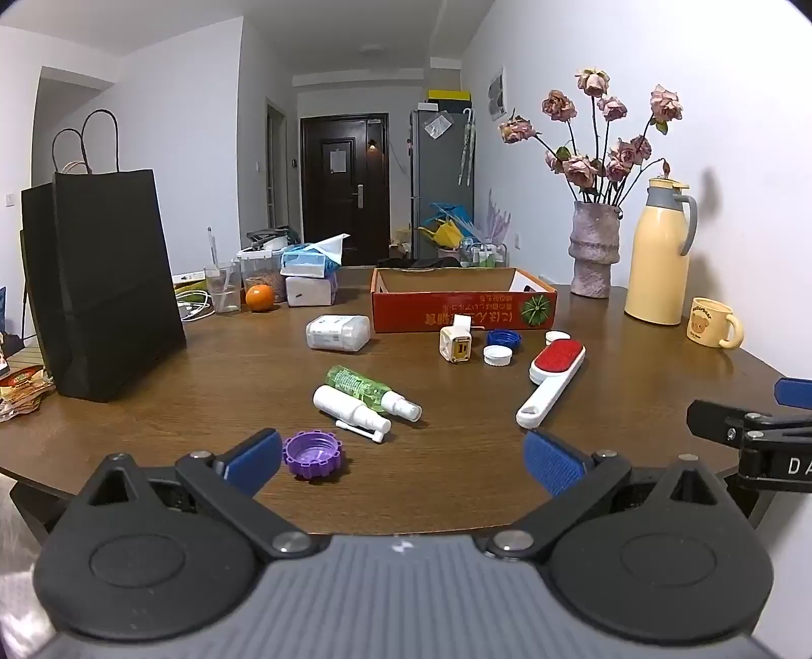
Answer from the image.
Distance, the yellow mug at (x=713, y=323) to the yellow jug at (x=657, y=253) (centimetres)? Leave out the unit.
18.9
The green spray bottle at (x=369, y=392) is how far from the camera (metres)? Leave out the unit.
0.410
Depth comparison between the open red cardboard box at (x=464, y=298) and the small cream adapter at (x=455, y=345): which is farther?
open red cardboard box
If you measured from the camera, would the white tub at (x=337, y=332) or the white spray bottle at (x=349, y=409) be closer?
white spray bottle
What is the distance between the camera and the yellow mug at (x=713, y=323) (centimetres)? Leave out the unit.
54.9
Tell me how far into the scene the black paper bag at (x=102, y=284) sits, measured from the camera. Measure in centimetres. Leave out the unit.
41.4
